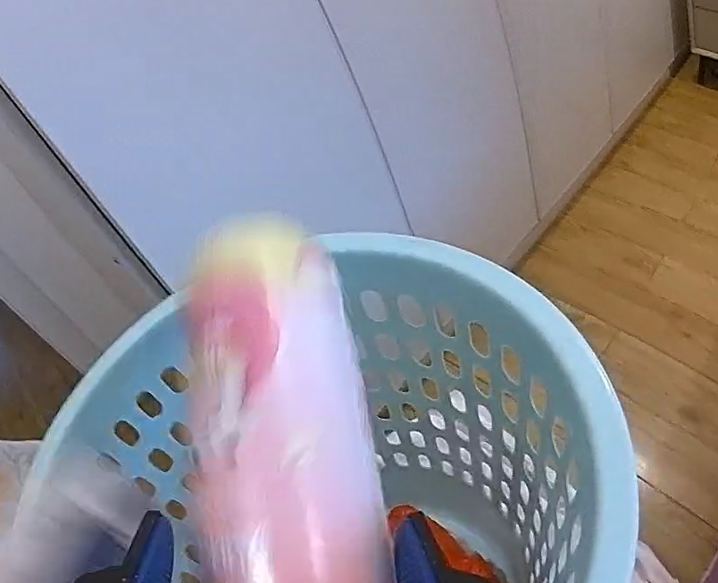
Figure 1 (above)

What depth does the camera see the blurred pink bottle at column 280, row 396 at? around 10.3 cm
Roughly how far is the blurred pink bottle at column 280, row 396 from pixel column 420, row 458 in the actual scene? around 28.4 cm
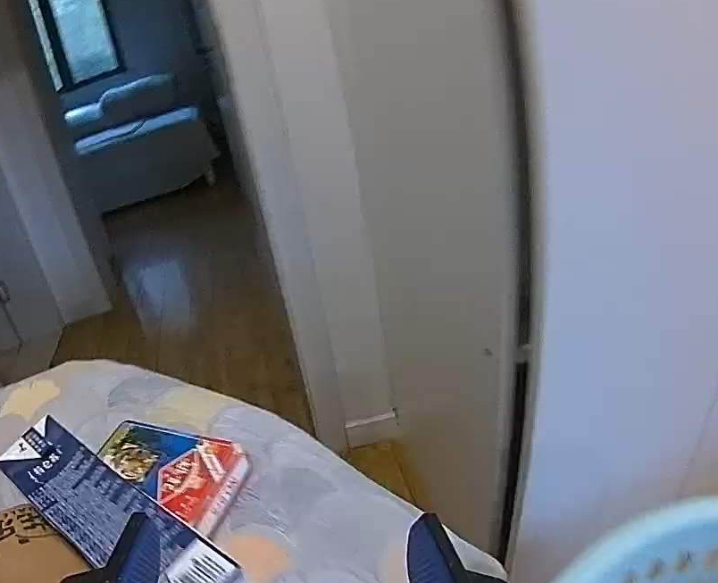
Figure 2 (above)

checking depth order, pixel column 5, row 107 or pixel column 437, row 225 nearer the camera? pixel column 437, row 225
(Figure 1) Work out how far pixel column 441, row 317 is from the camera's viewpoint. around 25.4 cm
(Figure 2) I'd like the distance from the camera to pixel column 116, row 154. around 336.9 cm
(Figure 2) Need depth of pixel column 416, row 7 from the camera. around 53.1 cm
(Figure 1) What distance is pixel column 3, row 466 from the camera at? around 25.5 cm
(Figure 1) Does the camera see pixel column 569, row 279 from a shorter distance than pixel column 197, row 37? no
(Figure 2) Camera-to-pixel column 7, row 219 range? around 194.6 cm
